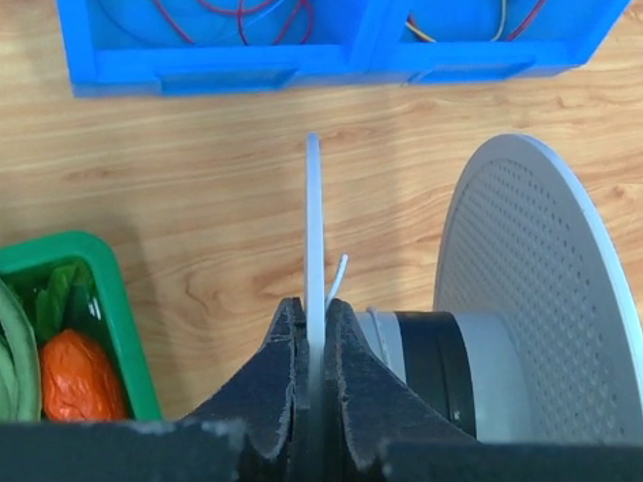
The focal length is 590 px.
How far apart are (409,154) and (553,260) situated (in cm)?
25.3

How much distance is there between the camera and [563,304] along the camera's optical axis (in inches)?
5.55

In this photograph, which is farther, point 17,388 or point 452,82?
point 452,82

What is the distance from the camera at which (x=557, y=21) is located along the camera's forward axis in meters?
0.372

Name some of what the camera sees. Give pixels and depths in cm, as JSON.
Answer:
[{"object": "pale-grey perforated round plastic spool", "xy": [540, 279], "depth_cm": 15.4}]

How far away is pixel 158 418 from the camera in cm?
27.6

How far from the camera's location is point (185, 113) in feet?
1.133

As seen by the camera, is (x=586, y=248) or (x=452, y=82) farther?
(x=452, y=82)

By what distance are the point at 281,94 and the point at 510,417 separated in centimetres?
26.1

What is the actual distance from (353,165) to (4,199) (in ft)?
0.663

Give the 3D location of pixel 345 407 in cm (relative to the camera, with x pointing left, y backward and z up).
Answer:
(-0.3, -8.2, -2.3)

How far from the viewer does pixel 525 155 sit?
0.534ft

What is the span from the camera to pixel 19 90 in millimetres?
317

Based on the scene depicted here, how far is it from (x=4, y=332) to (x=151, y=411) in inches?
3.02

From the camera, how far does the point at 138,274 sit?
334mm

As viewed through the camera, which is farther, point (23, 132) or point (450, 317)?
point (23, 132)

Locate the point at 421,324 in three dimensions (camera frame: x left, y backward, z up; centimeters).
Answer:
(-3.0, -17.4, -2.5)

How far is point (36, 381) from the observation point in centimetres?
26.2
